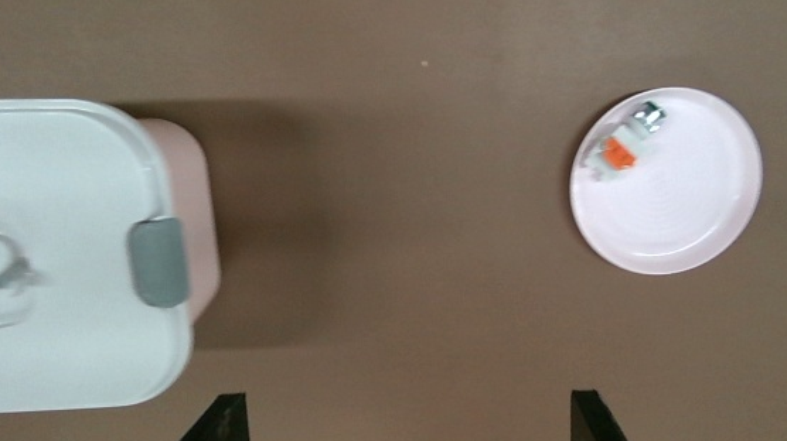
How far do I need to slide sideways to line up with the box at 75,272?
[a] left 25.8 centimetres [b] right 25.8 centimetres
a

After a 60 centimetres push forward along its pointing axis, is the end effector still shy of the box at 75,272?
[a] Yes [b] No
b

